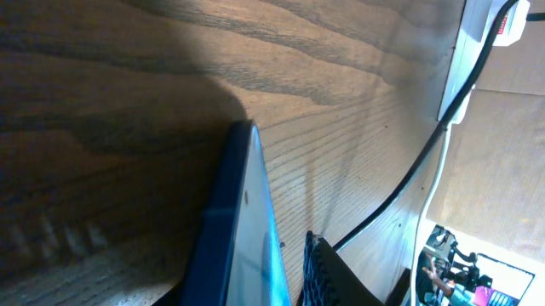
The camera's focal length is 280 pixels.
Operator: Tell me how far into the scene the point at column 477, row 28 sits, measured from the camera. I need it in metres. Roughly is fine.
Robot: About 0.32 metres
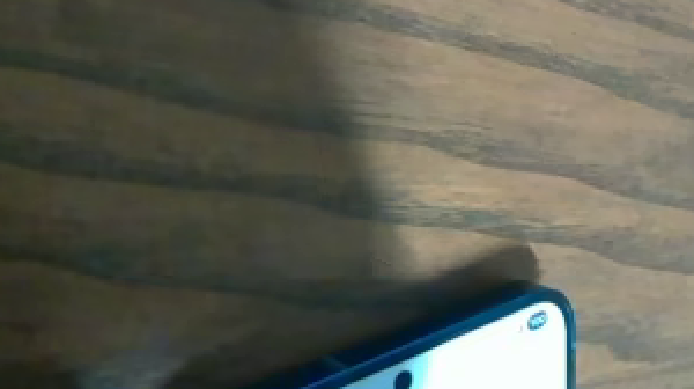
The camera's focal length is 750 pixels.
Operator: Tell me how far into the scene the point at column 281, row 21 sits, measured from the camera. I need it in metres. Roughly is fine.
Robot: About 0.10 metres
